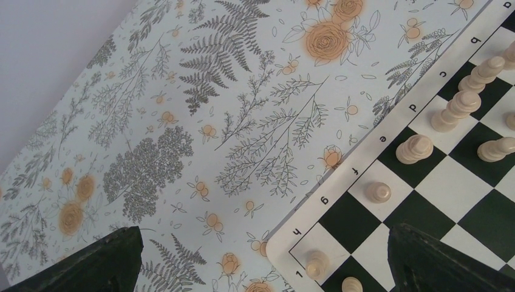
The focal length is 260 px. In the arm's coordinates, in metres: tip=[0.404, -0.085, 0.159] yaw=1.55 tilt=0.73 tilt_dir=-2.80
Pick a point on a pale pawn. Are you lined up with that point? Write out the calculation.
Pale pawn: pixel (494, 149)
Going straight down, the gripper lands at: (315, 222)
Gap right in the image ≈ 0.133 m
Gap up in the image ≈ 0.051 m
Image right, in the arm's axes = (cos(yaw), sin(yaw)) = (cos(1.55), sin(1.55)) = (0.021, 1.000)
Image up, in the arm's axes = (-sin(yaw), cos(yaw)) = (-1.000, 0.021)
Move = gap right · image right + gap up · image up = 0.133 · (0.021, 1.000) + 0.051 · (-1.000, 0.021) = (-0.048, 0.134) m
New position = tip + move = (0.404, -0.085) + (-0.048, 0.134) = (0.356, 0.049) m
Distance to move = √((-0.048)² + 0.134²) = 0.142 m
Lined up (within 0.02 m)? 0.142 ≥ 0.02, so no
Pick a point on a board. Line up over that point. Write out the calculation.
Board: pixel (453, 198)
Going straight down, the gripper lands at: (315, 222)
Gap right in the image ≈ 0.108 m
Gap up in the image ≈ 0.017 m
Image right, in the arm's axes = (cos(yaw), sin(yaw)) = (cos(1.55), sin(1.55)) = (0.021, 1.000)
Image up, in the arm's axes = (-sin(yaw), cos(yaw)) = (-1.000, 0.021)
Move = gap right · image right + gap up · image up = 0.108 · (0.021, 1.000) + 0.017 · (-1.000, 0.021) = (-0.015, 0.108) m
New position = tip + move = (0.404, -0.085) + (-0.015, 0.108) = (0.389, 0.023) m
Distance to move = √((-0.015)² + 0.108²) = 0.109 m
Lined up to begin with (within 0.02 m)? 0.109 ≥ 0.02, so no
